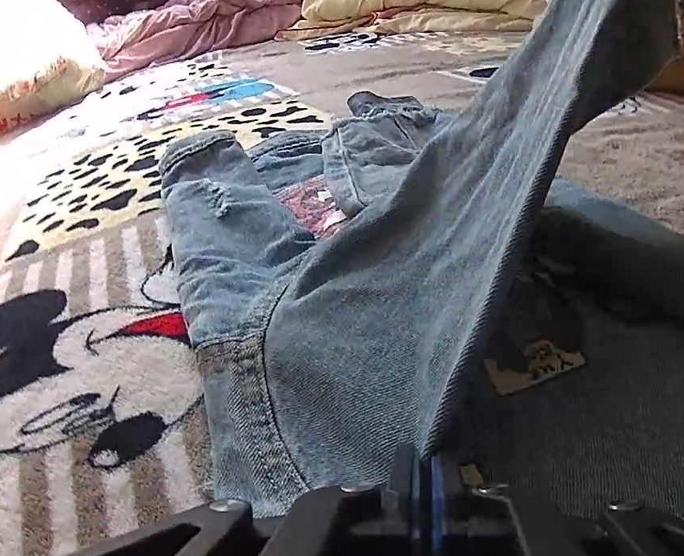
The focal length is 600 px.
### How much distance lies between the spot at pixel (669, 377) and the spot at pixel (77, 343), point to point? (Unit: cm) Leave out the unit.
26.0

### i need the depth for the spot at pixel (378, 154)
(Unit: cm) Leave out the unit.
38.2

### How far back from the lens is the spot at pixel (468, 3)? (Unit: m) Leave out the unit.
1.018

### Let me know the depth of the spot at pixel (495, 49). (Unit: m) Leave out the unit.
0.800

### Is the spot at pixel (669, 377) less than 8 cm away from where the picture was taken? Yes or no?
No

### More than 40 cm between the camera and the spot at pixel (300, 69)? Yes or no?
Yes

